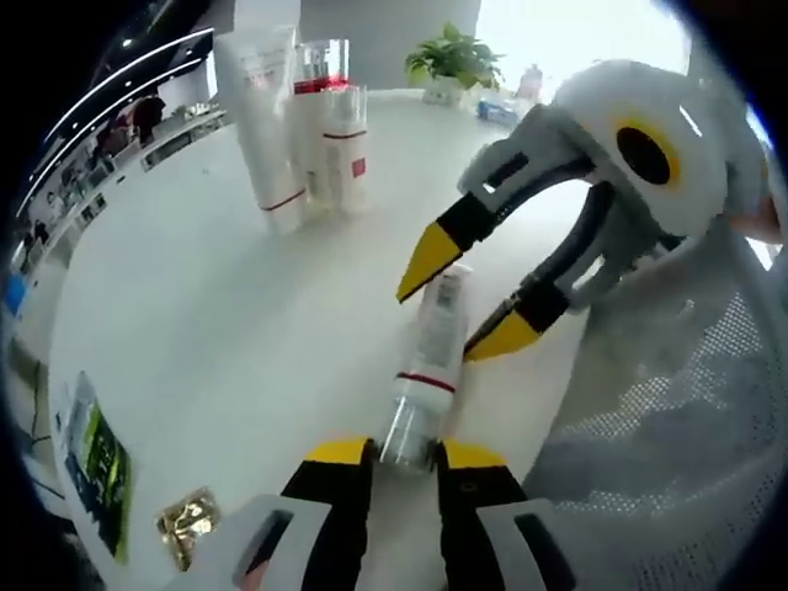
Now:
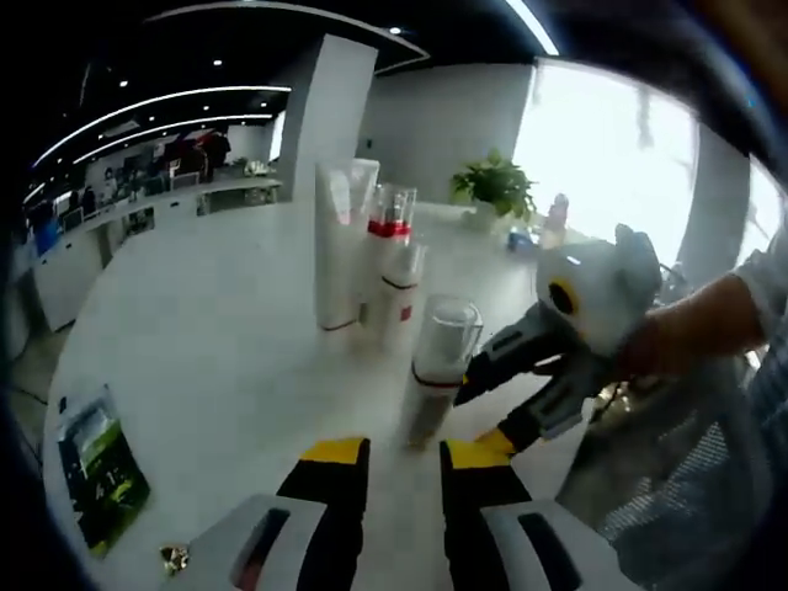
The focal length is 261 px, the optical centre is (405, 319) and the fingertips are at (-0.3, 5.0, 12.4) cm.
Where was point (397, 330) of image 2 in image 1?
[352, 188]
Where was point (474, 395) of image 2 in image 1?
[462, 253]
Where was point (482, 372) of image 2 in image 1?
[467, 219]
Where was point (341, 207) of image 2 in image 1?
[255, 72]
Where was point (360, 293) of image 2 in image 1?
[303, 162]
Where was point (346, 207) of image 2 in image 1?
[261, 71]
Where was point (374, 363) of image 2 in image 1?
[333, 231]
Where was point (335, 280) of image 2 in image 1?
[266, 149]
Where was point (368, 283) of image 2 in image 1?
[312, 150]
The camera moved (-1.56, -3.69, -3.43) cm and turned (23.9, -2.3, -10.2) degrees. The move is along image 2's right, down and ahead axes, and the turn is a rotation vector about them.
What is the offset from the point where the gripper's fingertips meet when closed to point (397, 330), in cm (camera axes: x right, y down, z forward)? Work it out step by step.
Match in image 1: (352, 188)
Lens distortion: too large to triangulate
Depth ≈ 25.5 cm
Right of the camera = (x - centre x) * depth / focal length = (397 - 405) * 25.5 / 261 = -0.8 cm
Down from the camera = (y - centre y) * depth / focal length = (330 - 319) * 25.5 / 261 = 1.1 cm
Offset = (right, down, depth) - fingertips = (-0.8, 1.1, 25.5) - (-0.3, 5.0, 12.4) = (-0.5, -3.9, 13.1) cm
If I closed now, would that point be between the fingertips? no
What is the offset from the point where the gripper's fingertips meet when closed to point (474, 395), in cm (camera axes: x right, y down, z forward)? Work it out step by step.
Match in image 1: (462, 253)
Lens distortion: too large to triangulate
Depth ≈ 19.6 cm
Right of the camera ≈ 5.5 cm
Down from the camera ≈ 6.1 cm
Offset = (right, down, depth) - fingertips = (5.5, 6.1, 19.6) - (-0.3, 5.0, 12.4) = (5.8, 1.1, 7.2) cm
If I closed now, would that point be between the fingertips? no
